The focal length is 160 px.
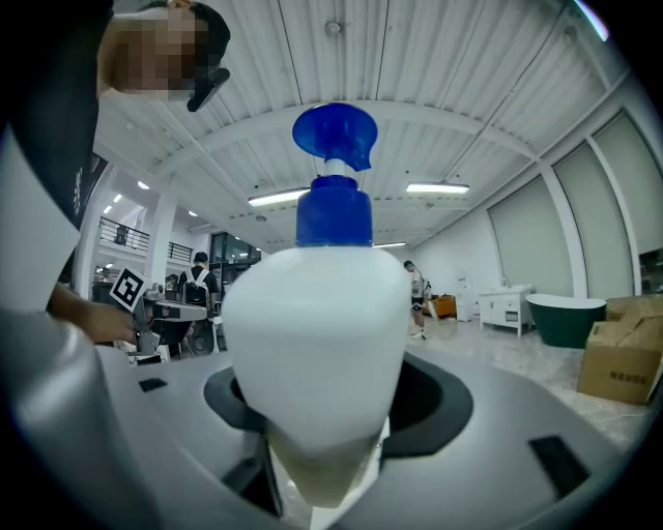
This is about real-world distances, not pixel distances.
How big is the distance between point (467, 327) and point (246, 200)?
5.181m

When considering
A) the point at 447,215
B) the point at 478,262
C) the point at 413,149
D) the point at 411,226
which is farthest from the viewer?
the point at 411,226

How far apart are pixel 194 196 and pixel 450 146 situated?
13.000ft

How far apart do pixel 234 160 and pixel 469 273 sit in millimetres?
5219

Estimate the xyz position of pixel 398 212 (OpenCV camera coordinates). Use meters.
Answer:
(1.577, -1.284, 3.516)

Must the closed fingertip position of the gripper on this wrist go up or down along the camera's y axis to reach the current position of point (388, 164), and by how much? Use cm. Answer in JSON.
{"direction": "up", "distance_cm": 154.0}

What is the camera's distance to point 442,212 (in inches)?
136.62

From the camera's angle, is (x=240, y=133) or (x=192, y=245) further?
(x=192, y=245)

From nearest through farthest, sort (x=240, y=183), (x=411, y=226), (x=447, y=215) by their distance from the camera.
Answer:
1. (x=240, y=183)
2. (x=447, y=215)
3. (x=411, y=226)

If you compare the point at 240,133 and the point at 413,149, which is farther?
the point at 413,149

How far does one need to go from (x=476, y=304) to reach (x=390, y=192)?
10.984 ft

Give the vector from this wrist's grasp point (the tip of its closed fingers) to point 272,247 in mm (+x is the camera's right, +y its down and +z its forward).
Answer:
(-2173, -699, 5336)

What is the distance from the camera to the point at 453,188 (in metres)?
1.971

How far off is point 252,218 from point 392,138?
3072 millimetres

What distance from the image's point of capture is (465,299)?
313.3 centimetres

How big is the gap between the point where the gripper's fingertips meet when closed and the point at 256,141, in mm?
2173

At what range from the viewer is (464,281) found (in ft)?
10.651

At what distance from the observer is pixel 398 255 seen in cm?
580.4

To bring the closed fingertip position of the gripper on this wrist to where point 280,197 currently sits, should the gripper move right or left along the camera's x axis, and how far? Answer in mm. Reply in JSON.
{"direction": "left", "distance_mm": 754}

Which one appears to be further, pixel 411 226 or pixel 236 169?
pixel 411 226

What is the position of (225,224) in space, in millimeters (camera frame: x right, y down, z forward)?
(-2399, -928, 3022)

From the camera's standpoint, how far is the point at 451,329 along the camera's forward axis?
2.816 metres

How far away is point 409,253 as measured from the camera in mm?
5741

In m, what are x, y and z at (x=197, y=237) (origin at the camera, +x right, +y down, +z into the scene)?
(-7.909, -1.643, 7.363)

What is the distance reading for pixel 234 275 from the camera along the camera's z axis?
7.349m

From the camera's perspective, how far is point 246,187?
218.5 cm

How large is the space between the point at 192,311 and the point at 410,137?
7.939 ft
